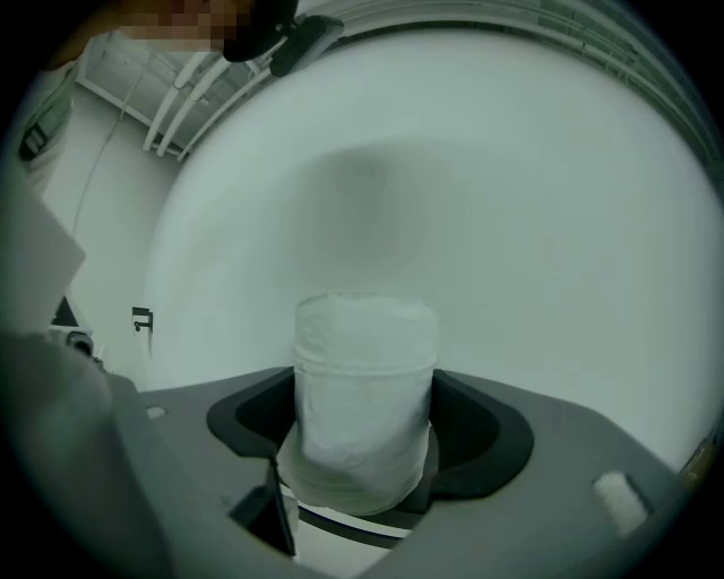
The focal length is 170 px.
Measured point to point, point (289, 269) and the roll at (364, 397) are 18.2 centimetres apart.
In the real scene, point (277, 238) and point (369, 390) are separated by 22.9 centimetres, point to point.
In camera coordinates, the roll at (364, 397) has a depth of 6.3 centimetres.
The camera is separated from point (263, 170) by 28.2 centimetres.
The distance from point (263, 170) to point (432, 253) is 36.7 centimetres.
